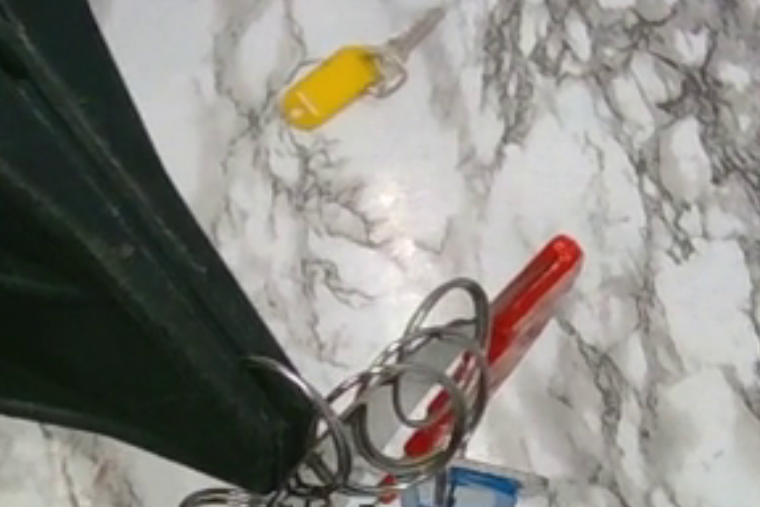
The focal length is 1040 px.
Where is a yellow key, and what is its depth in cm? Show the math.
Location: (349, 75)
Endpoints: (286, 115), (376, 55)
Size in pixels = √((376 − 286)² + (115 − 55)²) = 108 px
Real size ≈ 4.9 cm
Distance = focal length × real size ÷ size in pixels = 1040 × 4.9 ÷ 108 = 47.2 cm
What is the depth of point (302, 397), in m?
0.148
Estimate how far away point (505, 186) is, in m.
0.457
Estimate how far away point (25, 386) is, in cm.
15.8
